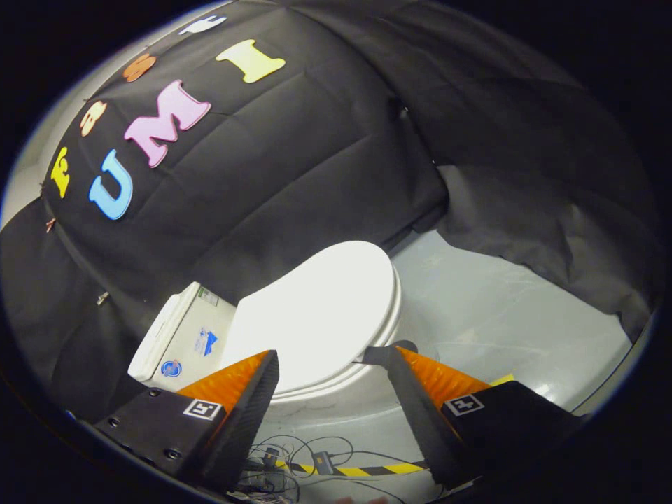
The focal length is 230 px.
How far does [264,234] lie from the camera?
0.917 metres

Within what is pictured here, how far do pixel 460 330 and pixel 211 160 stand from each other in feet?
3.723

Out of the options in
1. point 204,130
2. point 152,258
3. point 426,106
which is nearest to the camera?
point 426,106

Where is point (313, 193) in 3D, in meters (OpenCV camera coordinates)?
(-0.089, -0.265, 0.861)

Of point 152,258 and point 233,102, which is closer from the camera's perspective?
point 233,102

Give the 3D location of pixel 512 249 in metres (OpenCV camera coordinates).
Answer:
(0.725, -0.016, 0.715)

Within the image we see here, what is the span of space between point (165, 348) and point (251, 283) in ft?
2.318

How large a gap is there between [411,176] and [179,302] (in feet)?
3.314

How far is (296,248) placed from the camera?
38.65 inches

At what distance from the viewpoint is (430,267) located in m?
0.923

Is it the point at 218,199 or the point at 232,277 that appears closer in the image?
the point at 218,199

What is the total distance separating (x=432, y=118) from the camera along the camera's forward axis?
573 millimetres

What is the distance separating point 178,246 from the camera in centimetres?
85.1

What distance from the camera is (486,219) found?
2.602ft

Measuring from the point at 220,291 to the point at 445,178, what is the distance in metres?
1.215

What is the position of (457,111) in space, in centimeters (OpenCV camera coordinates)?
(36.7, -49.0, 46.8)

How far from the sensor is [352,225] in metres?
0.975

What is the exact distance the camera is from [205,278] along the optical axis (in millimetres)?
970

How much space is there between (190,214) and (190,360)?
2.275 ft

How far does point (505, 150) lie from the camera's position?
0.453 meters

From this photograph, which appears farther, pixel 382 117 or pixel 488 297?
pixel 382 117

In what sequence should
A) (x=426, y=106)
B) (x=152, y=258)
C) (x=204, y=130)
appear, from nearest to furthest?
(x=426, y=106) < (x=204, y=130) < (x=152, y=258)

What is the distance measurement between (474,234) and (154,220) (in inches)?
57.57
